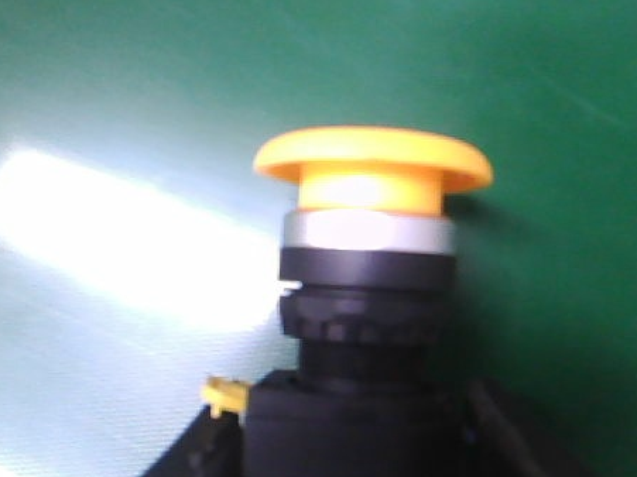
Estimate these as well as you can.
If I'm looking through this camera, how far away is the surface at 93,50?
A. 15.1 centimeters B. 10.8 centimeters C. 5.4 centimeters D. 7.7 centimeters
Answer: A
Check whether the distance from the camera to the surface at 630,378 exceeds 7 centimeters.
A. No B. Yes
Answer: B
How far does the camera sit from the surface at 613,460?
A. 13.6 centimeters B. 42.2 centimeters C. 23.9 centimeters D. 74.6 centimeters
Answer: A
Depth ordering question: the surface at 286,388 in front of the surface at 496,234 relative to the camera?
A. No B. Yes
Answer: B
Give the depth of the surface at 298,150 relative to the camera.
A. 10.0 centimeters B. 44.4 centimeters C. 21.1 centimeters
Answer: A
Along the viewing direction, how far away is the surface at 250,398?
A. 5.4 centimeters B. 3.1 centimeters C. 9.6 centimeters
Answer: C
